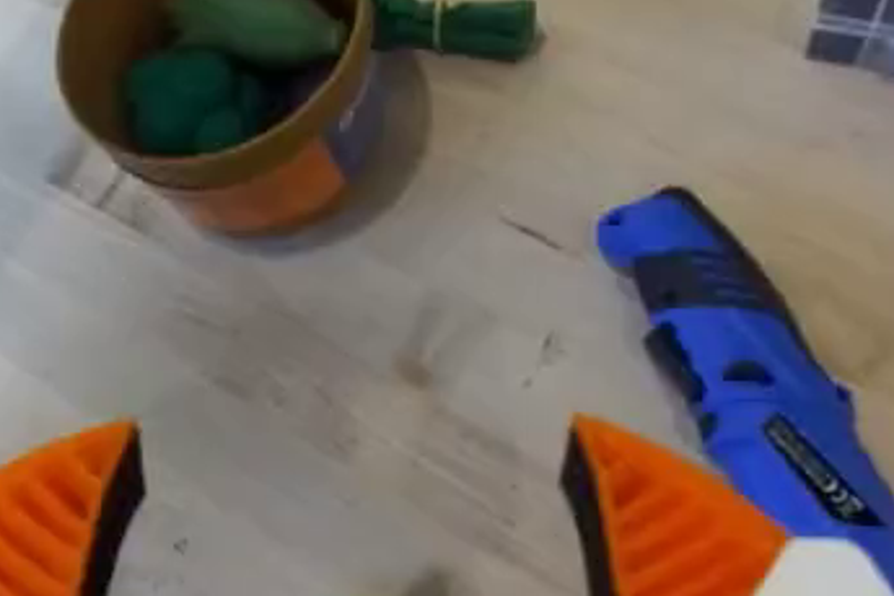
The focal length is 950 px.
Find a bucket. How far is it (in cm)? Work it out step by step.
Pixel: (265, 185)
Edges: (60, 85), (377, 85)
Apparent span = 377 - 60 = 317 px
True span: about 13.9 cm
Depth = focal length * true span / apparent span = 950 * 13.9 / 317 = 41.7 cm
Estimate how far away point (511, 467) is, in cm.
40.7
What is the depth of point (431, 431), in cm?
42.1
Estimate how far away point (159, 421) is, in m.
0.458
